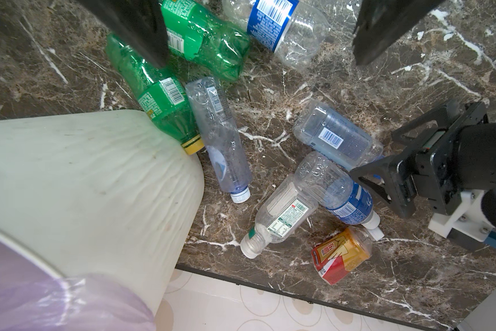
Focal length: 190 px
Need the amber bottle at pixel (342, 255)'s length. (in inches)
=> 4.8 inches
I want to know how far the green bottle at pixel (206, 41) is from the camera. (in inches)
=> 8.9 inches
